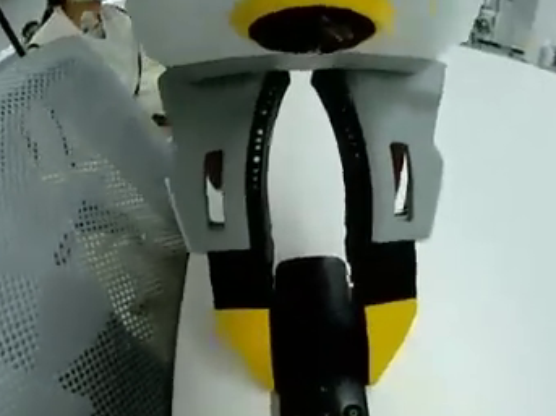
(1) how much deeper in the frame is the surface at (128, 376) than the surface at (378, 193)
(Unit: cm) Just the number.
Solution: 5.0
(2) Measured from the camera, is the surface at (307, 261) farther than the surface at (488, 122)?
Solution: No
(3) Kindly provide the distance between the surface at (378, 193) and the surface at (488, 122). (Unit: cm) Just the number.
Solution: 31.9
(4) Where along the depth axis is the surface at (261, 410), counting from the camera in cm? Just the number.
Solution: 14.6
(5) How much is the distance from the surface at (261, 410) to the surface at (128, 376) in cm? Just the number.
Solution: 8.6
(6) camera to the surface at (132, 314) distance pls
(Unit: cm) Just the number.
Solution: 19.3
